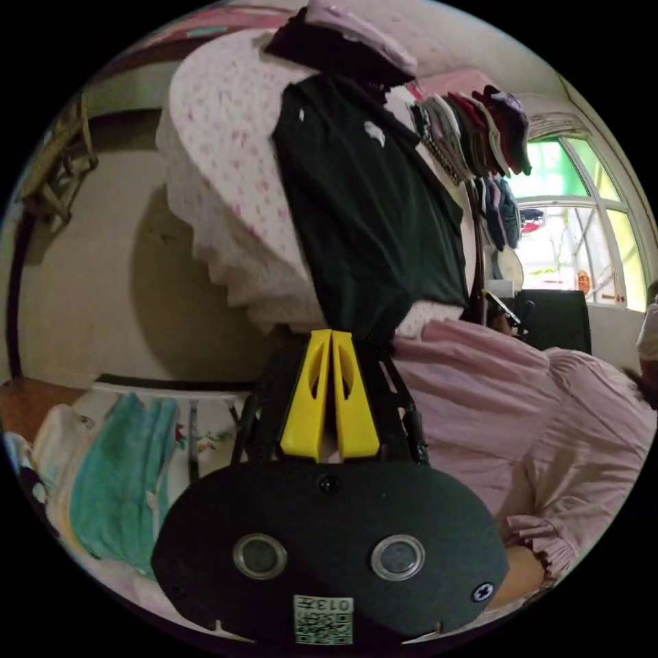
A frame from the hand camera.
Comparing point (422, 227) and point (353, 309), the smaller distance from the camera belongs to point (353, 309).
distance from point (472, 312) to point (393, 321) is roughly 78 centimeters
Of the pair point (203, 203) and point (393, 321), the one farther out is point (393, 321).
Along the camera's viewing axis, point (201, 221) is 23 centimeters out.
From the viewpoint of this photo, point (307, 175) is 21 centimeters away.
